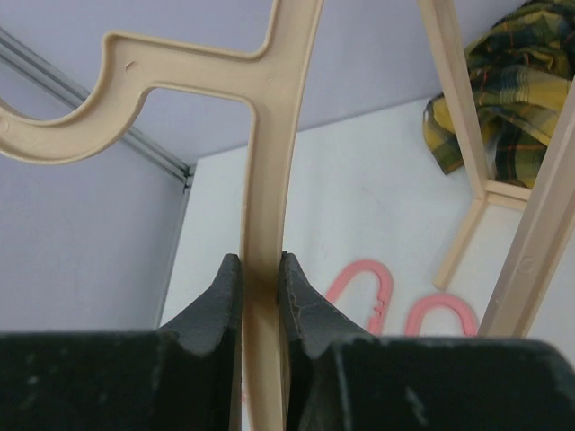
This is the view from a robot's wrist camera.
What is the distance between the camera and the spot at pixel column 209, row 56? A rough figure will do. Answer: It's roughly 0.12m from the lens.
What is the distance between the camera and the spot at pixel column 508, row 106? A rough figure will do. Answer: It's roughly 0.43m from the lens.
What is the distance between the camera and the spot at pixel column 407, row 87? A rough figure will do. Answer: It's roughly 0.63m from the lens.
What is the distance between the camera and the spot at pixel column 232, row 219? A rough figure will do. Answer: It's roughly 0.74m from the lens.
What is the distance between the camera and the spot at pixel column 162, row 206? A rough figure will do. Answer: It's roughly 0.86m from the lens.
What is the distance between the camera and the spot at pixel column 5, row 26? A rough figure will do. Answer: It's roughly 0.58m from the lens.
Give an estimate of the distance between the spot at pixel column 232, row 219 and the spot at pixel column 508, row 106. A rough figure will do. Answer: 0.48m or so.
